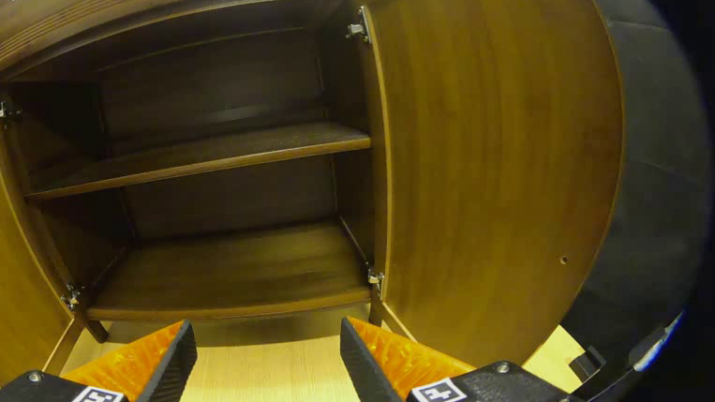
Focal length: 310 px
Input: I wonder if the surface at (216, 131) is further away from the camera than the surface at (280, 167). Answer yes or no.
Output: no
Input: Please estimate how far the surface at (216, 131) lies from the surface at (67, 185). Use a full sentence.
Output: From the surface at (216, 131) to the surface at (67, 185) it is 31.9 cm.
Input: Straight-line distance, the surface at (465, 66) to the surface at (333, 379)? Use a full sentence.
Output: The segment joining the surface at (465, 66) and the surface at (333, 379) has a length of 46.1 cm.
Input: Need depth of the surface at (465, 66) from the camera. Use a full sentence.
Output: From the look of it, the surface at (465, 66) is 18.9 cm from the camera.
Input: Need to know how much deeper the surface at (140, 245) is than the surface at (50, 284). Use a full sentence.
Output: The additional distance from the camera to the surface at (140, 245), beyond the surface at (50, 284), is 32.4 cm.
Input: How far does the camera sit from the surface at (333, 379)? Use a full sentence.
Output: The range from the camera to the surface at (333, 379) is 37.6 cm.
Input: What's the z-distance of the surface at (67, 185) from the camera? Use a full sentence.
Output: The camera sees the surface at (67, 185) at a depth of 26.2 cm.
